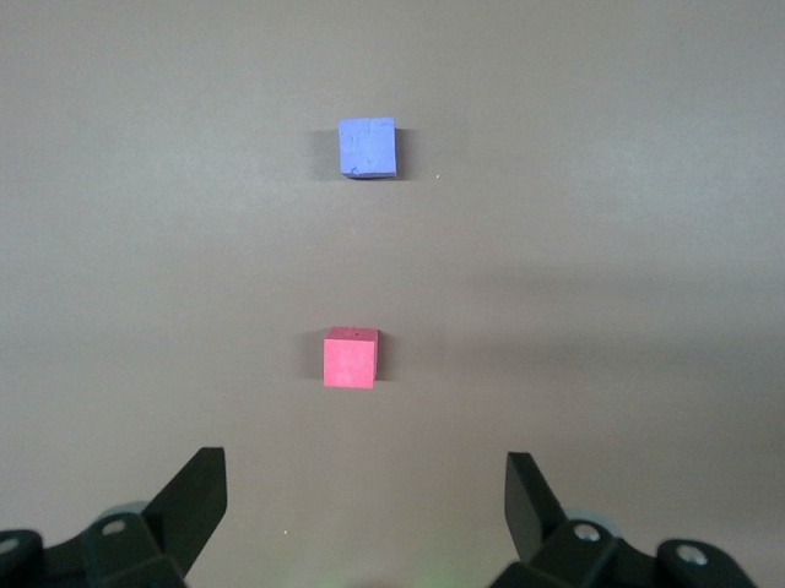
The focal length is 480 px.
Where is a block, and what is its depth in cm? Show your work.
Position in the image: (366, 140)
Endpoints: (366, 118), (369, 177)
Span in the image = sqrt((369 - 366)**2 + (177 - 118)**2) = 59 px
Real span ~ 6.4 cm
Distance from the camera = focal length * real span / span in the image = 480 * 6.4 / 59 = 52.1 cm
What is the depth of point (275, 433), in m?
0.65
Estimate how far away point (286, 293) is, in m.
0.61
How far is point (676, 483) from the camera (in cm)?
64.8
